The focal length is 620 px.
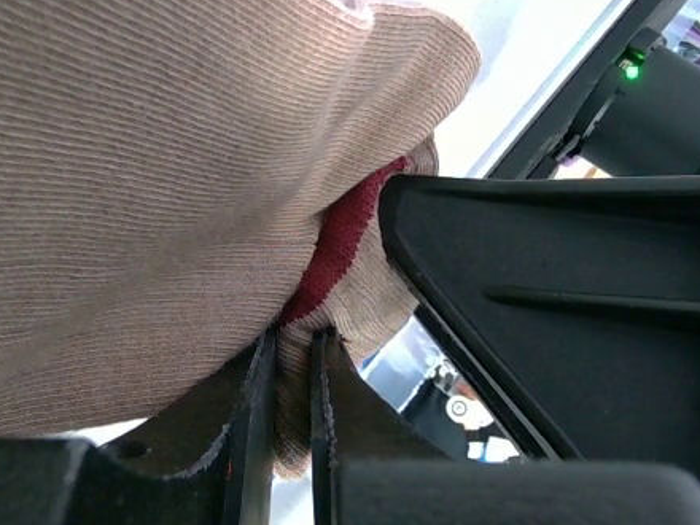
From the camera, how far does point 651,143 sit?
0.955 ft

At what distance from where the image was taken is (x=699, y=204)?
118mm

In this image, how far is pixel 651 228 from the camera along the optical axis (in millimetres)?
125

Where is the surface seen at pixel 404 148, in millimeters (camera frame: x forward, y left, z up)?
(137, -12, 25)

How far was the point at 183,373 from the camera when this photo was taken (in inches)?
4.51

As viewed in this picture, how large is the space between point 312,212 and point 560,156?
0.722ft

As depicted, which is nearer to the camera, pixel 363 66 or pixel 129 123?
pixel 129 123

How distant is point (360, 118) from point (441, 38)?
0.074ft

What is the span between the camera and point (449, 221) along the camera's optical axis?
0.135m

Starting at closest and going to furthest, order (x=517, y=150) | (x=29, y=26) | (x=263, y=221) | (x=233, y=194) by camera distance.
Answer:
(x=29, y=26) → (x=233, y=194) → (x=263, y=221) → (x=517, y=150)

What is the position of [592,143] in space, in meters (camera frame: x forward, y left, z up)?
(0.309, -0.119, 0.058)

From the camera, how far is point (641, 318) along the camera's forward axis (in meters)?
0.118

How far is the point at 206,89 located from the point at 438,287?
7.1 centimetres

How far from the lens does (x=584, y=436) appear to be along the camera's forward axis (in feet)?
0.386

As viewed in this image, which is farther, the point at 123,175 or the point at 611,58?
the point at 611,58

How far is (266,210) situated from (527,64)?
0.145 m

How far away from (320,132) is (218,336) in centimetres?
4.3

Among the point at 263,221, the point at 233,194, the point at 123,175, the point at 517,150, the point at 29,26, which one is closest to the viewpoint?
the point at 29,26

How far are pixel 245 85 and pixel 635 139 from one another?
0.261m

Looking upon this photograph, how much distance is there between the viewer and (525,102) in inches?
10.02

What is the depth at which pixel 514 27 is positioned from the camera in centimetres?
18.3

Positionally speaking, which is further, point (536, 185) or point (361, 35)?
point (536, 185)

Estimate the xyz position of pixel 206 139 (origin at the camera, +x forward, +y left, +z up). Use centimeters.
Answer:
(8.3, 1.9, 1.7)
